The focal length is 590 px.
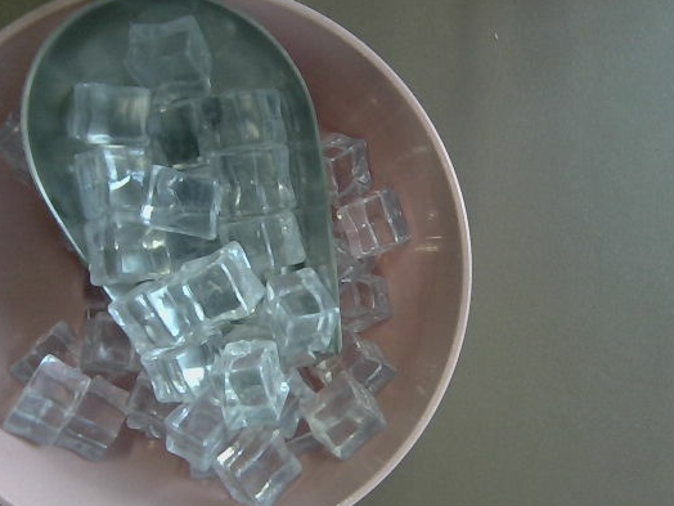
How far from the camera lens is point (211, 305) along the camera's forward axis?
0.206m

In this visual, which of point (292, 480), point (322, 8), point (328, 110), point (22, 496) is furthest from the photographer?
point (322, 8)

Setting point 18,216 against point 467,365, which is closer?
point 18,216

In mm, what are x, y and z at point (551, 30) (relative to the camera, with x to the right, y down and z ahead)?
(113, -117, 322)

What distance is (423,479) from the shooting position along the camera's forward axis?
311 mm

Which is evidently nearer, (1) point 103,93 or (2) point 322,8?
(1) point 103,93

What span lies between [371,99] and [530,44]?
5.36 inches

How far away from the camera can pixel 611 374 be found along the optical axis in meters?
0.323

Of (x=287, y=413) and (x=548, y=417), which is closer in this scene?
(x=287, y=413)

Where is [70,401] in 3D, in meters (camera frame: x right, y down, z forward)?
(-0.104, 0.058, 0.227)

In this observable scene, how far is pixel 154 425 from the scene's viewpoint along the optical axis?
0.786ft

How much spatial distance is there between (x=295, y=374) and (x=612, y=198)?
7.96 inches

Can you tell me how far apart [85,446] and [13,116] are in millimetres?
131

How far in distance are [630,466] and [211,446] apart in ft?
0.769

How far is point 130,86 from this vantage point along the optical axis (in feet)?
0.681

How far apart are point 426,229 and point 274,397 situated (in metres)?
0.089

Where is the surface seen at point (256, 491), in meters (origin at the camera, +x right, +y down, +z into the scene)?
(-0.031, 0.090, 0.222)

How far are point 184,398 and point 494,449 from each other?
178 mm

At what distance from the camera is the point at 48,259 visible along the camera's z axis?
264mm

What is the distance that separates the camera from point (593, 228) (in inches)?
12.72

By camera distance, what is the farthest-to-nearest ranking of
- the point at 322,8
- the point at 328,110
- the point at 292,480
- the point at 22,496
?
the point at 322,8 > the point at 328,110 > the point at 292,480 > the point at 22,496

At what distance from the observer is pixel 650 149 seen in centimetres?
32.7

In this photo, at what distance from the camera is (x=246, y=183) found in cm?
21.6
